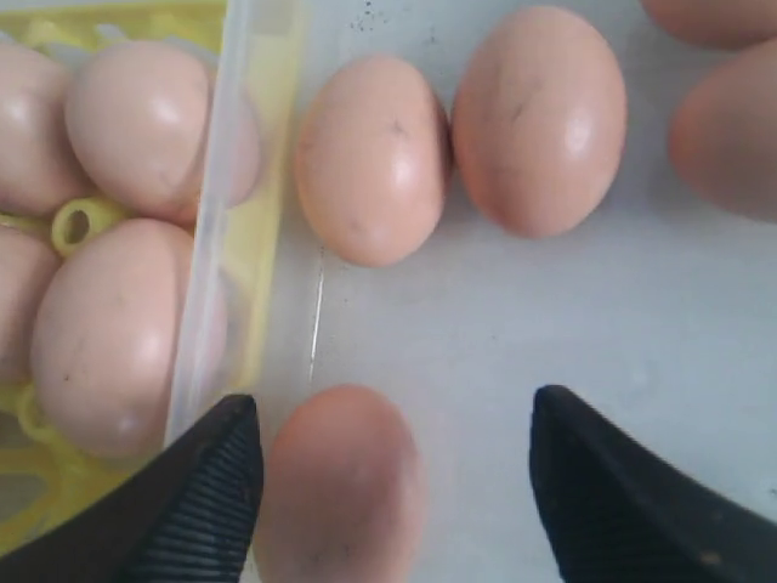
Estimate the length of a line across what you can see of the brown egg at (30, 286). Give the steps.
True size ~ 3.7 cm
Opposite edges: (30, 235), (30, 377)
Apparent size = 377 - 235 = 142 px
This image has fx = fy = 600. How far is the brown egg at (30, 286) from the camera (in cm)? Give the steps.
Distance from the camera = focal length * true size / apparent size = 600 * 3.7 / 142 = 15.6 cm
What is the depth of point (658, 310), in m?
0.17
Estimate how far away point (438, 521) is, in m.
0.17
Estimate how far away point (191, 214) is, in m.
0.16
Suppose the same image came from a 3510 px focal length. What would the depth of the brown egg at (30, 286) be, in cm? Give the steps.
Distance from the camera = focal length * true size / apparent size = 3510 * 3.7 / 142 = 91.5 cm
